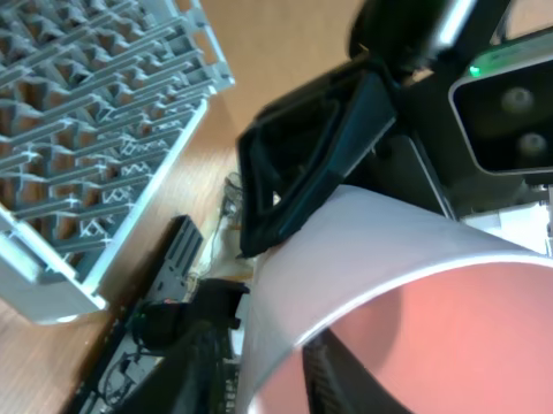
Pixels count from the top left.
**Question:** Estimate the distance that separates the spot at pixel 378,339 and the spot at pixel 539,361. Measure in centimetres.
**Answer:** 4.4 centimetres

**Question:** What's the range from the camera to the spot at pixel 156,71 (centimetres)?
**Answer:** 58.3 centimetres

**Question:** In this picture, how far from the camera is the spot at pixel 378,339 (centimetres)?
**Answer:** 12.5 centimetres

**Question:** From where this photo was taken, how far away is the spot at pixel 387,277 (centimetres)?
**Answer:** 6.4 centimetres

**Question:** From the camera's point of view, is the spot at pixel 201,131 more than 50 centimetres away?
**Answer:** Yes

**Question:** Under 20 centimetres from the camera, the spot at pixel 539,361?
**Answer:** Yes

